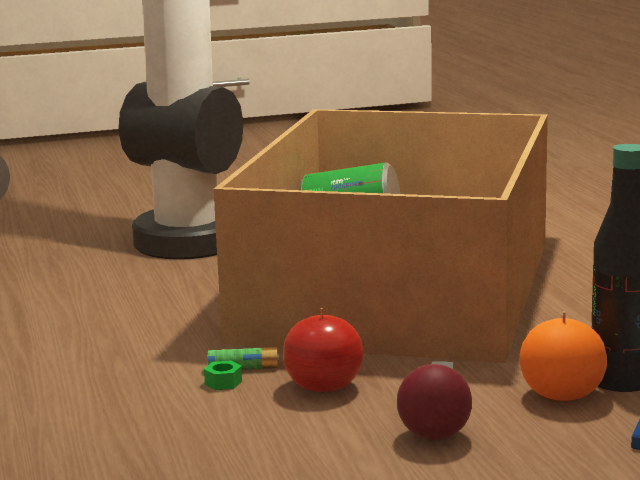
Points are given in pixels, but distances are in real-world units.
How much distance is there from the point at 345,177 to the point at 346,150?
137 millimetres

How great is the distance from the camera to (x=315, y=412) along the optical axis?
128.7 centimetres

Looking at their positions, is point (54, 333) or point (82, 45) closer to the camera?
point (54, 333)

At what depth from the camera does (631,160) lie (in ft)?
4.133

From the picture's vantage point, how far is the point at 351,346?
4.284 ft

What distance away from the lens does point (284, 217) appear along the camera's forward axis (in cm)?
140.3

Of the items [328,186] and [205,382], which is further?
[328,186]

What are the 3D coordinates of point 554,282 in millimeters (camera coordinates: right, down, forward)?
(275, 50, 1620)

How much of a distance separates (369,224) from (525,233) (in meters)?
0.224

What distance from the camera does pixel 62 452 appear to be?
1222 mm

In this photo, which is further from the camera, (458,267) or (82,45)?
(82,45)

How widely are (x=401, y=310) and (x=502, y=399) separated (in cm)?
15.4

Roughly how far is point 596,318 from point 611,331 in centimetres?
2.0

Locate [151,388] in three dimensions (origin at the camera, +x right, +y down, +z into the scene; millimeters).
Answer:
(-165, 146, 1354)

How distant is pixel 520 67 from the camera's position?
117.31 inches

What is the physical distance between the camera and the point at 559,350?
49.54 inches

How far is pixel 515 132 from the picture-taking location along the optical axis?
1717mm

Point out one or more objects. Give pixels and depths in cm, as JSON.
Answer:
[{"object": "nut", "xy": [223, 375], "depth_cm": 134.1}, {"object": "battery", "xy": [247, 357], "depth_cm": 138.2}]
